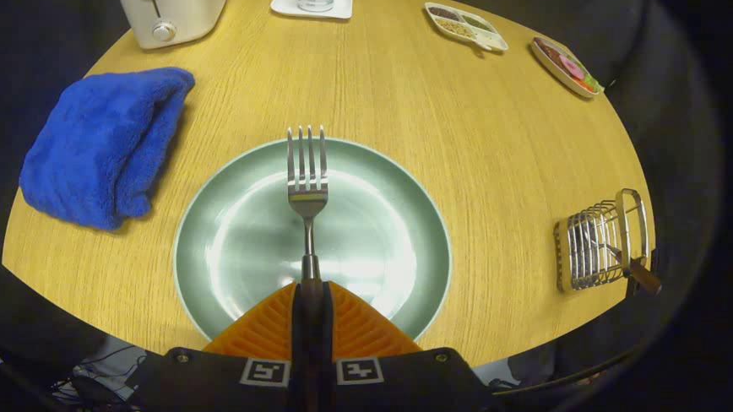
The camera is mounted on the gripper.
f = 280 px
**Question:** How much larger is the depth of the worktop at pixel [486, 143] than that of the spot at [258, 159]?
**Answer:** around 3.7 inches

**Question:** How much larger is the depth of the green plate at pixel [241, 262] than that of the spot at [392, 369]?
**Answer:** around 4.1 inches

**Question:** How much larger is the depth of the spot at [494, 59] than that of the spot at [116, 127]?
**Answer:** around 9.6 inches

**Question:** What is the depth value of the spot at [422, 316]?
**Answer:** around 6.9 inches

